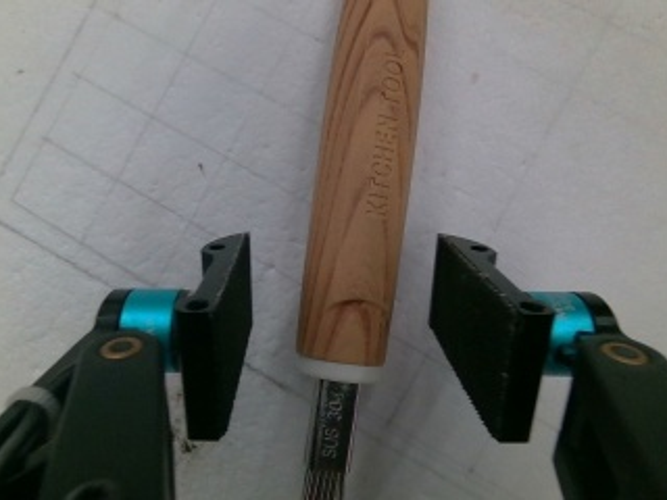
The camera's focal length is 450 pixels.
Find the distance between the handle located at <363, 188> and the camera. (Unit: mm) 99 mm
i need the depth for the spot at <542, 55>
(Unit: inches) 4.8 in
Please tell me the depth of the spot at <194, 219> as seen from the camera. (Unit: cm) 11.8 cm
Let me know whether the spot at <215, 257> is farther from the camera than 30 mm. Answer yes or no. yes
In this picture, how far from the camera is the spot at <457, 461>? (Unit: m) 0.116 m
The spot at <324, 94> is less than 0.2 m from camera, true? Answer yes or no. yes
